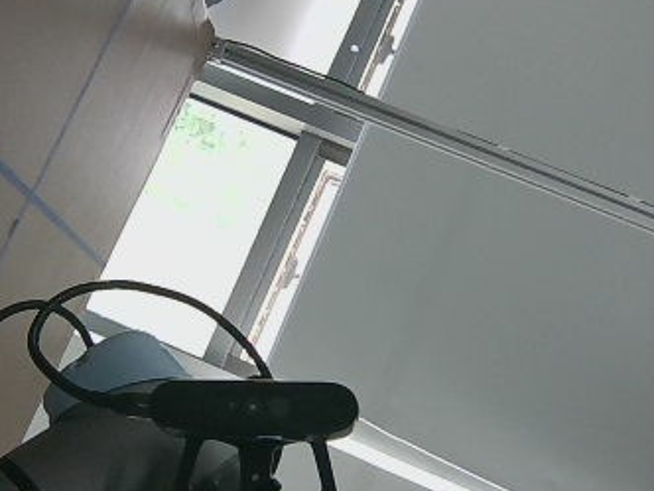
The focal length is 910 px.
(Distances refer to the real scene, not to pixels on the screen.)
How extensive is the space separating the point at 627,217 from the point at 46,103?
3.092 ft

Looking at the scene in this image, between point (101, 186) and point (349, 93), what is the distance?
1.462 ft

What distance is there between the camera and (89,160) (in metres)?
1.119

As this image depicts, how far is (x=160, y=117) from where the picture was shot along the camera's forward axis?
1.328 m

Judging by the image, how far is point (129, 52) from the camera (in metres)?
1.099

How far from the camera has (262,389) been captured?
1.231 feet

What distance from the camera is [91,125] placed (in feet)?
3.514

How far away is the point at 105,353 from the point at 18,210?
1.644ft

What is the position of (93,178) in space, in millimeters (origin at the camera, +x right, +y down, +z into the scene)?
(-297, -85, 1150)

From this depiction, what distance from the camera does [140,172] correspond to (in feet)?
4.391

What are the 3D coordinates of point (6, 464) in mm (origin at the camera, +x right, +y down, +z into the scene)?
(-159, 109, 443)

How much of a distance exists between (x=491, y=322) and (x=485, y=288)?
90 millimetres

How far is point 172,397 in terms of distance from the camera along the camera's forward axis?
1.213ft

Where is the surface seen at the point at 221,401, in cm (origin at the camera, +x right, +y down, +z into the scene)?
(-4.3, 6.4, 37.0)

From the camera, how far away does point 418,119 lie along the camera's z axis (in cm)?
144.4

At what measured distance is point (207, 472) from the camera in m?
0.397
